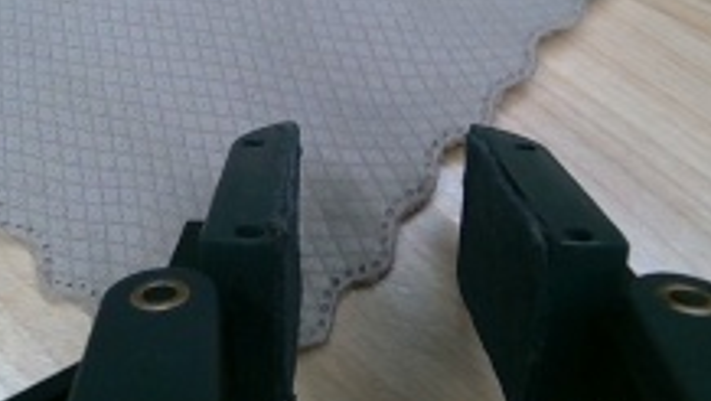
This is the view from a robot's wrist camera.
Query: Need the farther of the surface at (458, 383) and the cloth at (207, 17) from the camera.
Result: My answer is the cloth at (207, 17).
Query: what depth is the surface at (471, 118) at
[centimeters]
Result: The camera is 12.2 centimeters from the surface at (471, 118).
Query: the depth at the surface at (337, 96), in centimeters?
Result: Roughly 12.3 centimeters.
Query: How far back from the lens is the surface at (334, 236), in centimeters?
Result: About 11.4 centimeters.
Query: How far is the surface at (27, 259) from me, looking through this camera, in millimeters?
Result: The depth is 112 millimeters.
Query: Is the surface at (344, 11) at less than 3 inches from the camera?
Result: no
